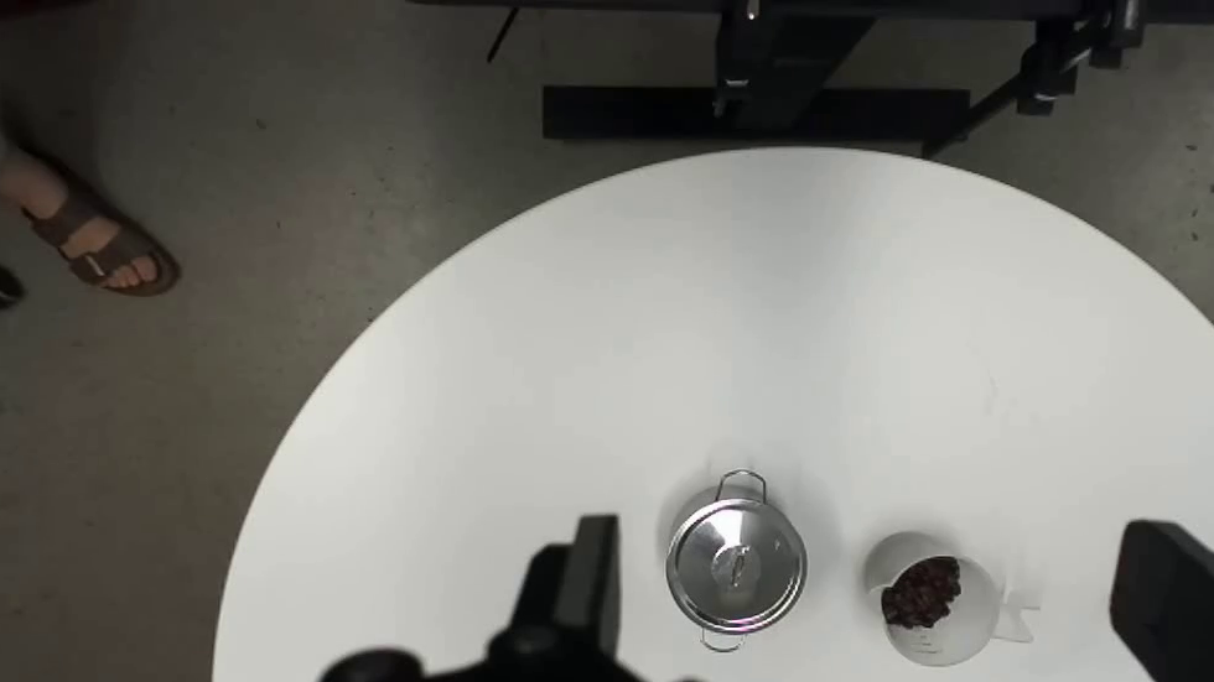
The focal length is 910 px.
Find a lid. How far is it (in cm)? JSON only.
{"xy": [733, 561], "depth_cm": 65.6}
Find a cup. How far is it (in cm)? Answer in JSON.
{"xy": [981, 617], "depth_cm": 65.1}
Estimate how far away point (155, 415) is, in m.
1.442
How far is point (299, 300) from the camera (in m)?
1.419
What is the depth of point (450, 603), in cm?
71.4
